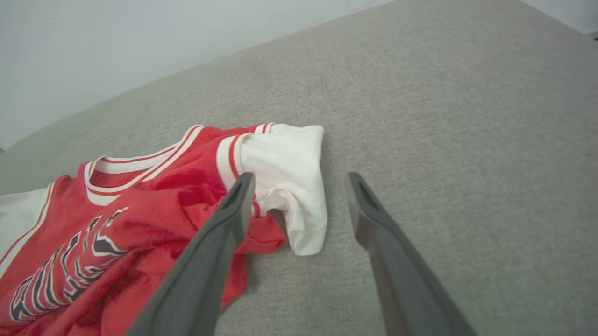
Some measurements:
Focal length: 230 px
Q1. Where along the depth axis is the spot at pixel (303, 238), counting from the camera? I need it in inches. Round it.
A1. Approximately 6in.

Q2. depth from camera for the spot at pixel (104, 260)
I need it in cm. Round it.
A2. Approximately 13cm.

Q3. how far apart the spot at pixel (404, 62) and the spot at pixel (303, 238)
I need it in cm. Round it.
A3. Approximately 21cm.

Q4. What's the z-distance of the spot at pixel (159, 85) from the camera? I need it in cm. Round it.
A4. Approximately 39cm.

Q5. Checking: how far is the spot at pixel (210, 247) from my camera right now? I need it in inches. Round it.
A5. Approximately 3in.

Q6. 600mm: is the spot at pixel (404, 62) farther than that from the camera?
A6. Nope.

